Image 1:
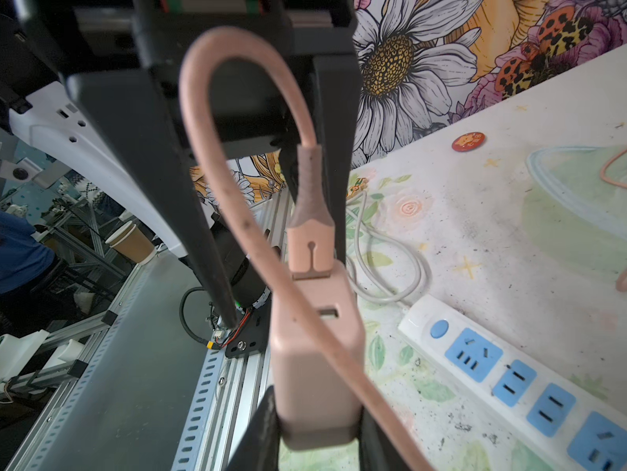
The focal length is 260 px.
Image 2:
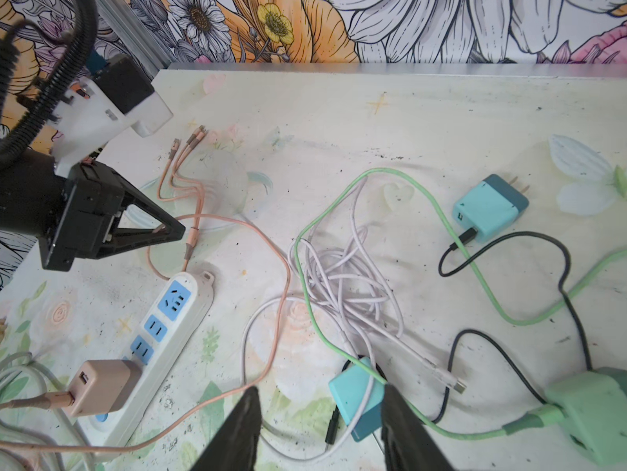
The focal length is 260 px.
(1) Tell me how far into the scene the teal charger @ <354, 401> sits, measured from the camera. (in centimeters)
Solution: about 19.9cm
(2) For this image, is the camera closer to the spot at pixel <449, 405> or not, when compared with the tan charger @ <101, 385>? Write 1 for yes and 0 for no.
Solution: 1
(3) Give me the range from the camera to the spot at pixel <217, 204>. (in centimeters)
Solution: about 37.9cm
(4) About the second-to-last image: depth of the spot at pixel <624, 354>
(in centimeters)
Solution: about 19.7cm
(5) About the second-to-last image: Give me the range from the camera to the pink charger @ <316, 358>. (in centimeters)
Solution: about 6.4cm
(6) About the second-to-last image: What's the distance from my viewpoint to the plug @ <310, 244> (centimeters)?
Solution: about 8.1cm
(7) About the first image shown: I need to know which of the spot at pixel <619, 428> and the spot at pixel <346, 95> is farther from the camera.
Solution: the spot at pixel <619, 428>
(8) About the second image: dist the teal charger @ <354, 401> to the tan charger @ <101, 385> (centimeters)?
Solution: about 22.7cm
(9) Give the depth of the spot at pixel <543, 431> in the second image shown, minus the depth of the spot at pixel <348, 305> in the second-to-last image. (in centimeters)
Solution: 10.4cm
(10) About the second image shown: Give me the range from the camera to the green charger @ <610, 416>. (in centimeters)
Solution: about 15.1cm
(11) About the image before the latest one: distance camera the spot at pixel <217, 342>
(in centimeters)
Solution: about 41.2cm
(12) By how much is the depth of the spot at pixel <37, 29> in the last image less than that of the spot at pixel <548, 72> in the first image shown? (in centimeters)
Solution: 7.3cm
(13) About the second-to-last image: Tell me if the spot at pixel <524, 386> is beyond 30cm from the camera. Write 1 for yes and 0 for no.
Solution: 0
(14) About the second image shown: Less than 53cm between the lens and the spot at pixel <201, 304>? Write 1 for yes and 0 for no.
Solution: 1
